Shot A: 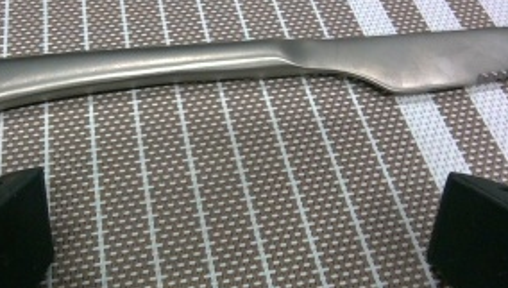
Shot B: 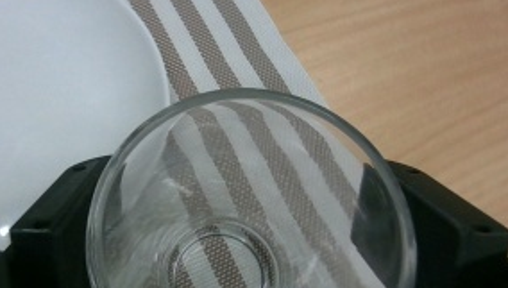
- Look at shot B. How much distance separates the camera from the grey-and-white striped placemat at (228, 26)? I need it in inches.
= 9.2
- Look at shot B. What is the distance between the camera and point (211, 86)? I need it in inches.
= 8.4
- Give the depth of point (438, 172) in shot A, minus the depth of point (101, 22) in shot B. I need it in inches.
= -3.6
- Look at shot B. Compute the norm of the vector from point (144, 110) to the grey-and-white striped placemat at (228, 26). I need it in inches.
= 3.2
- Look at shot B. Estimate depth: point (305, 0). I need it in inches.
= 9.9
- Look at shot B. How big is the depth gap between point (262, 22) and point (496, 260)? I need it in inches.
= 6.4
